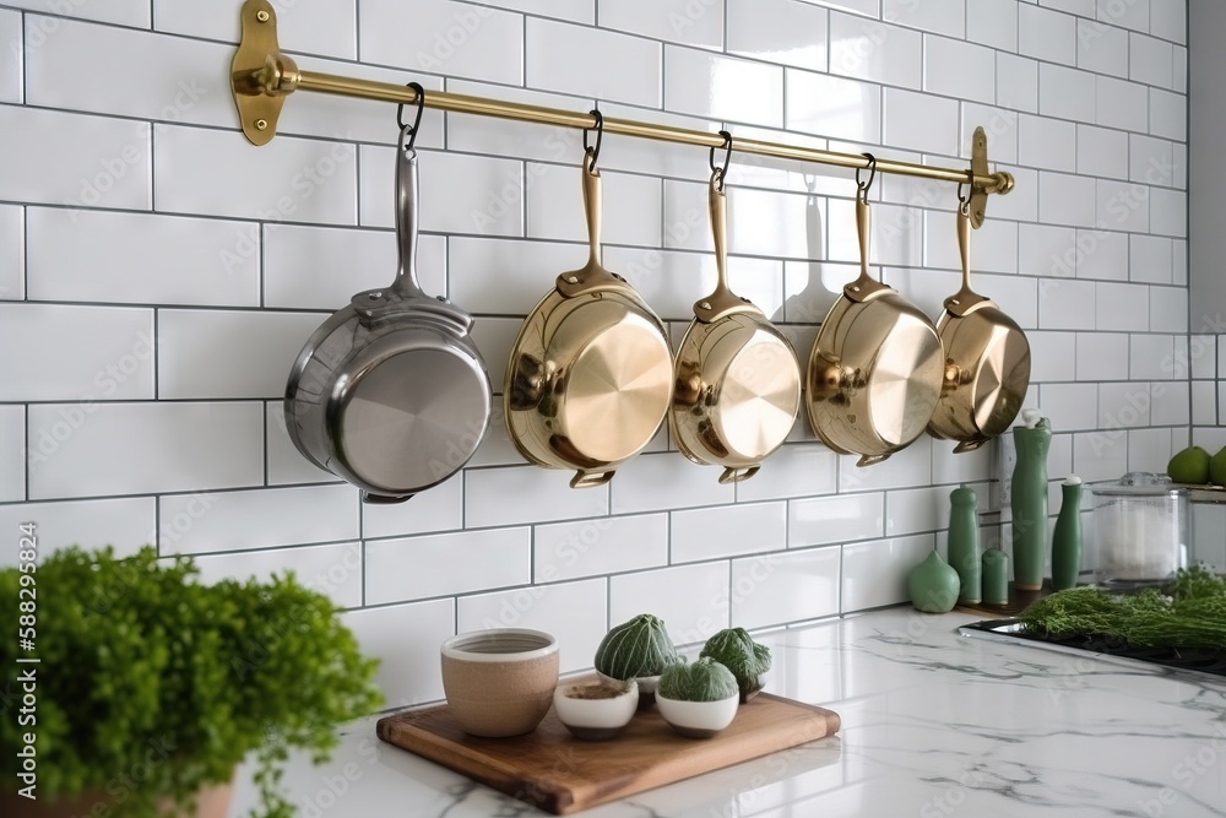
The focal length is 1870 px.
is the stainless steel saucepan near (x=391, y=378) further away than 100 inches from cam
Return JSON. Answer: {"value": false}
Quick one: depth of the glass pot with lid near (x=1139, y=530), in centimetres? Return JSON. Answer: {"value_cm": 222.8}
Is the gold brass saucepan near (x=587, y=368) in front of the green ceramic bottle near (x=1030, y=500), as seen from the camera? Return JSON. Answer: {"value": true}
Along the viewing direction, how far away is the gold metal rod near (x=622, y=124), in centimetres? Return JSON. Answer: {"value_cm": 182.9}
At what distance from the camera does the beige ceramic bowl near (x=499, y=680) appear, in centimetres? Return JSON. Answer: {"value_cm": 162.1}
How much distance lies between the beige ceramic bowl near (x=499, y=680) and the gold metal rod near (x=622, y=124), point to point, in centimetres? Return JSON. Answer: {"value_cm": 56.4}
